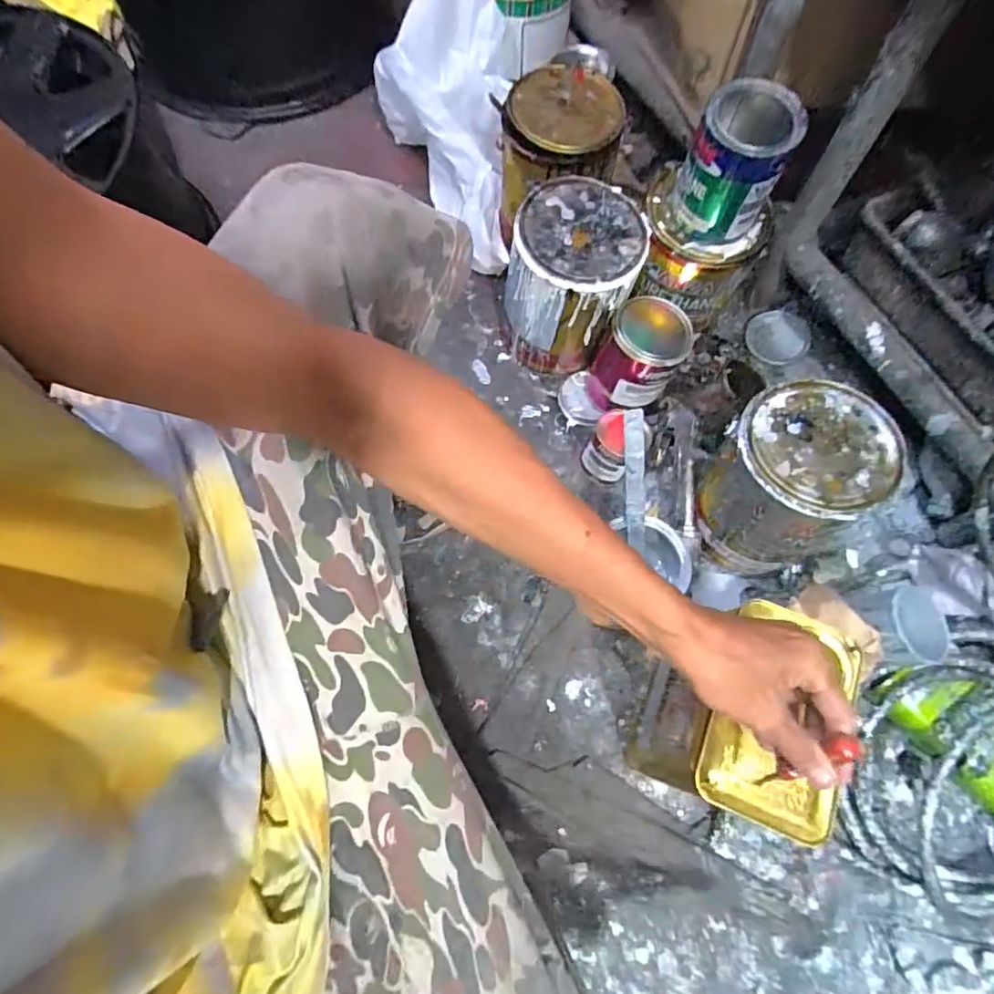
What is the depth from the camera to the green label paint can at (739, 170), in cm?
65.1
